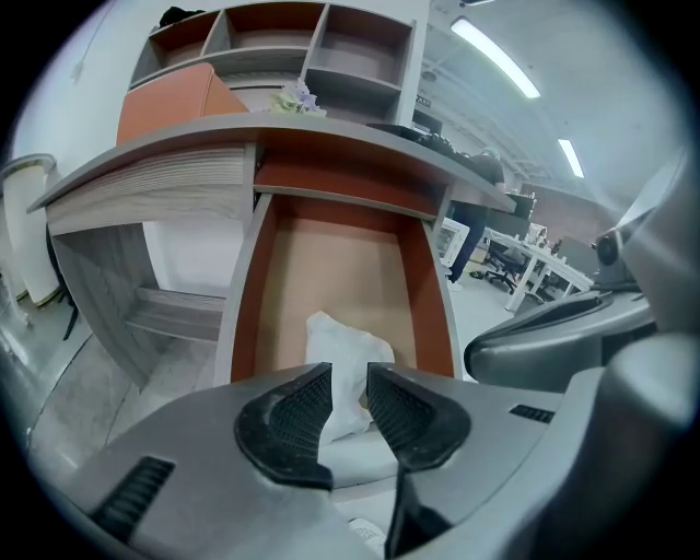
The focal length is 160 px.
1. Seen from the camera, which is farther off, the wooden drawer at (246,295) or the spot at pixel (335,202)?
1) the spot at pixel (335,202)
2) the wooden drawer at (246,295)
1)
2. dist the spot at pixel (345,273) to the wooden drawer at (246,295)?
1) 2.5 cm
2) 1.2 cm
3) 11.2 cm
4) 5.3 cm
3)
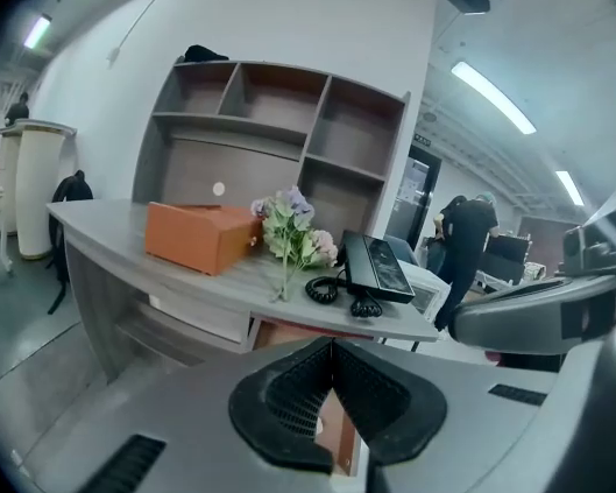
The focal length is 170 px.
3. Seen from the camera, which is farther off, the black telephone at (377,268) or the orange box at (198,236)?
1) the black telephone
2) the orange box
1)
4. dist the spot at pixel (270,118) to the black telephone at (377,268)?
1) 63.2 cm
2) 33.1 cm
1)
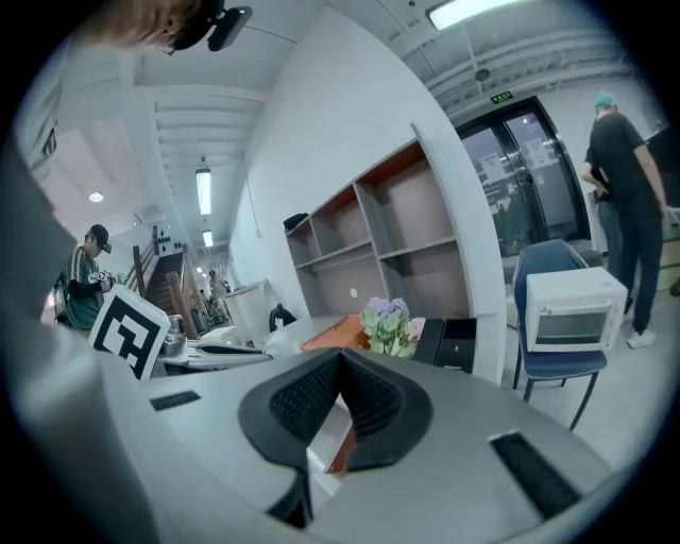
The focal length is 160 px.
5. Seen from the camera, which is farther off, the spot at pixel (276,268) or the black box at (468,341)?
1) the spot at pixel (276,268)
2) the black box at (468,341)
1)
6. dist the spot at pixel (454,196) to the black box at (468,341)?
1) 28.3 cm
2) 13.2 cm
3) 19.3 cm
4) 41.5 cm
4)
